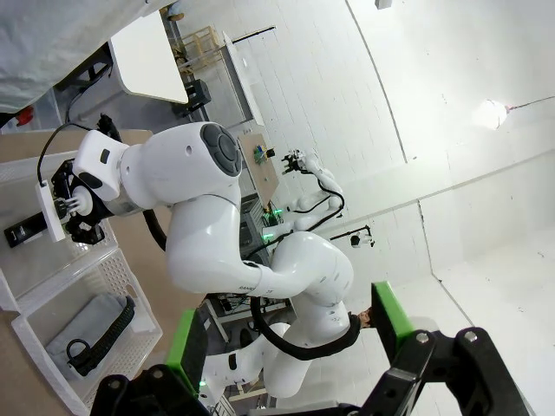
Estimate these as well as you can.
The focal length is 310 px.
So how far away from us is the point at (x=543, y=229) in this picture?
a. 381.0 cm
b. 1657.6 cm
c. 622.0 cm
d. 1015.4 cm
a
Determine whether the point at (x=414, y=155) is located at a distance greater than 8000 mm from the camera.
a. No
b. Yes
a
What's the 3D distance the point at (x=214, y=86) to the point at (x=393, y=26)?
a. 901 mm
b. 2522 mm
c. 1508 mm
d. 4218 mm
b
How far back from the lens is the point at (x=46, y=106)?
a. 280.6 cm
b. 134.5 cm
b
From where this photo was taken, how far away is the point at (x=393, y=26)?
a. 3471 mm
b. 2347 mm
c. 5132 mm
a
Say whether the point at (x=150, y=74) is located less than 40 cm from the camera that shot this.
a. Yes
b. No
b
